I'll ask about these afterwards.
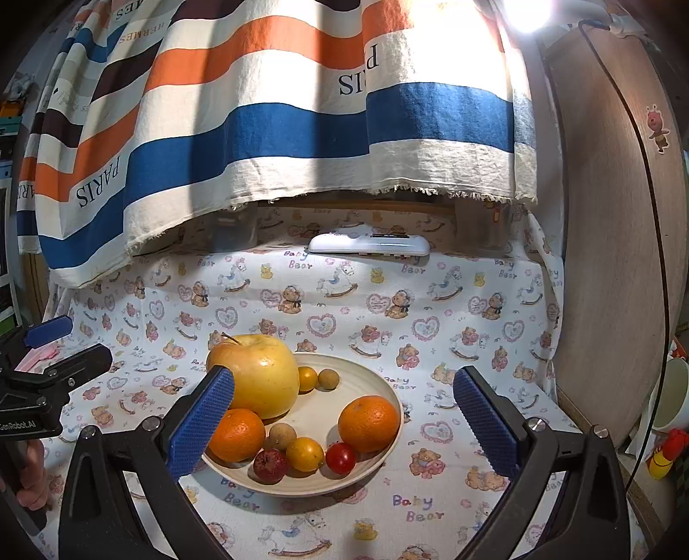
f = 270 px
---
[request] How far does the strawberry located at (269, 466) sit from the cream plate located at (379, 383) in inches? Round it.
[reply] 6 inches
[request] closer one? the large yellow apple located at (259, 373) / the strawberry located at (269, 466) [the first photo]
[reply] The strawberry
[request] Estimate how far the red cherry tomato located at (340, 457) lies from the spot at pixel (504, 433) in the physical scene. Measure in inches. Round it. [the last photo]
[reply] 6 inches
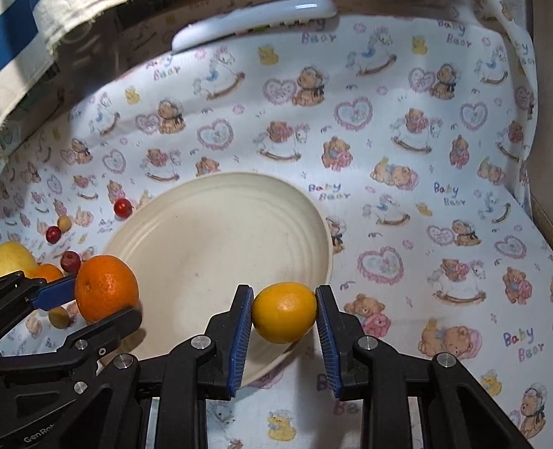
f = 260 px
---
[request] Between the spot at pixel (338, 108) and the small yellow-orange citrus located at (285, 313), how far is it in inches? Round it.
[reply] 8 inches
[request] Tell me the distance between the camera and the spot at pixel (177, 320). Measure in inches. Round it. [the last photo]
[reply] 7 inches
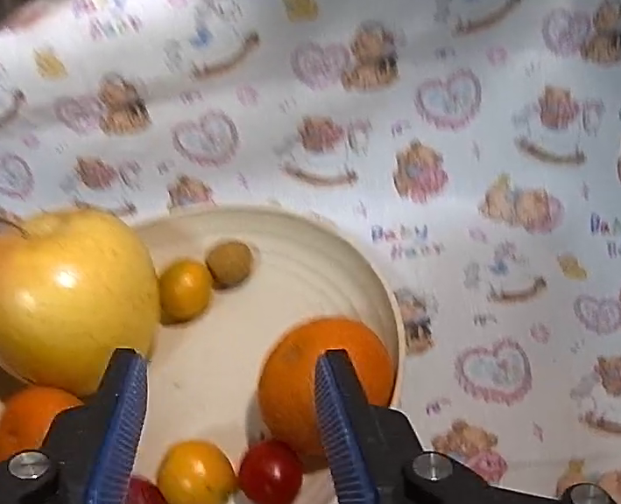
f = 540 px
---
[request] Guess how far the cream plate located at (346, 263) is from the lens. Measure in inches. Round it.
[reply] 10 inches
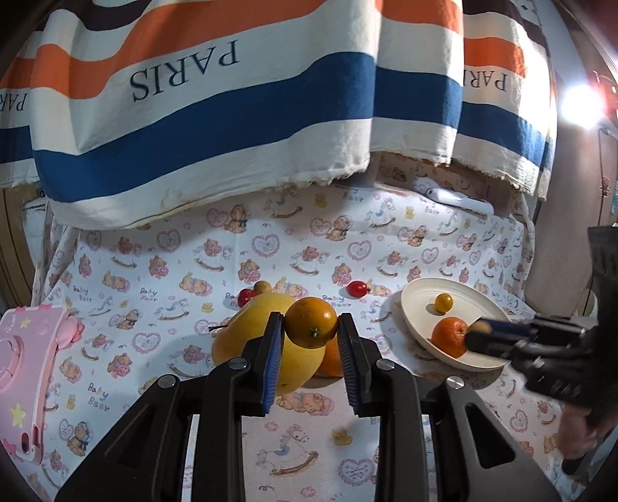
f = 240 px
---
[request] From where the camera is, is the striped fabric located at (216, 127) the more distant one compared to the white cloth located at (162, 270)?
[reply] No
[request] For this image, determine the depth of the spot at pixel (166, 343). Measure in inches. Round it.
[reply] 8 inches
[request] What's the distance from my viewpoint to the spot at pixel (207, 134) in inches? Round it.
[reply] 8 inches
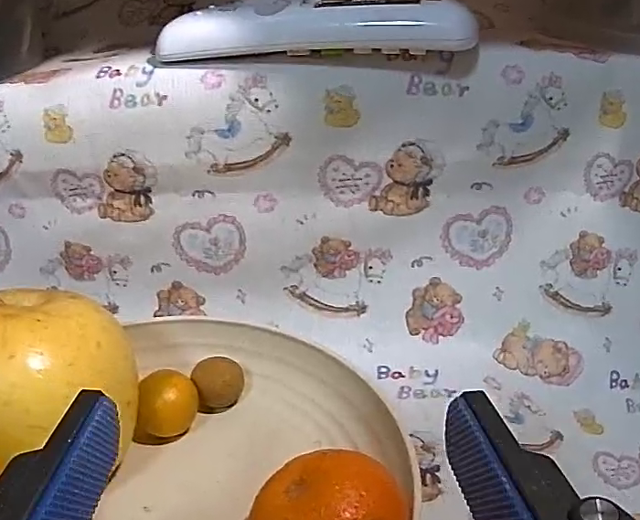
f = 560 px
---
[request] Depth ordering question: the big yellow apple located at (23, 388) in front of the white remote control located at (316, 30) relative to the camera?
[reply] Yes
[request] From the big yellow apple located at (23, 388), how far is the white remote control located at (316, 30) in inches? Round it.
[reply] 7 inches
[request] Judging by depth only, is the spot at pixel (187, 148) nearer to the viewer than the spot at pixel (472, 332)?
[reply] Yes
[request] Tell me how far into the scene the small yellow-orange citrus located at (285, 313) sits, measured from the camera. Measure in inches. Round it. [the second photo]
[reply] 4 inches
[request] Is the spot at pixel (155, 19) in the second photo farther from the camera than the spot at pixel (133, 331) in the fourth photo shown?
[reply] Yes
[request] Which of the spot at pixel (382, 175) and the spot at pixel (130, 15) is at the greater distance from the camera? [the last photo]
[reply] The spot at pixel (130, 15)
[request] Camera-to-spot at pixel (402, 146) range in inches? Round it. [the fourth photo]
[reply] 10 inches
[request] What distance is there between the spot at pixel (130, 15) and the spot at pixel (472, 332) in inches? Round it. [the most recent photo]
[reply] 11 inches
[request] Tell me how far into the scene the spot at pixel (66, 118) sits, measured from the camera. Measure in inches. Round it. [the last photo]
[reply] 9 inches
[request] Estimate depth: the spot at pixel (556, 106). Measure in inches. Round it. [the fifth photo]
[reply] 9 inches
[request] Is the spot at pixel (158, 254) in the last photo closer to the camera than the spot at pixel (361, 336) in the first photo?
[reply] Yes
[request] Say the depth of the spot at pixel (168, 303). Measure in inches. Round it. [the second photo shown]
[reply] 7 inches
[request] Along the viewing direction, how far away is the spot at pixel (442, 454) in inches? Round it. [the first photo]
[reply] 7 inches
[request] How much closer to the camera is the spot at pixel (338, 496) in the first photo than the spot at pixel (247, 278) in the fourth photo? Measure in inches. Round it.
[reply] 7 inches
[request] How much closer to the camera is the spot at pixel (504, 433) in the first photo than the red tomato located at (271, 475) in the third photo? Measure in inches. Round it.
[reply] 4 inches
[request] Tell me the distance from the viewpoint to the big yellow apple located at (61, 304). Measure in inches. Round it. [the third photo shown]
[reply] 7 inches
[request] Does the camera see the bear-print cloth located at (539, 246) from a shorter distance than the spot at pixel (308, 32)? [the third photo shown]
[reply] No
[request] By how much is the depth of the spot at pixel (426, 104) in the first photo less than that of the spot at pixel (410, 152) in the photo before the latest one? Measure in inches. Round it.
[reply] 2 inches
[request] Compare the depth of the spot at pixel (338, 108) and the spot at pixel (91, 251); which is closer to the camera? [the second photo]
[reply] The spot at pixel (338, 108)
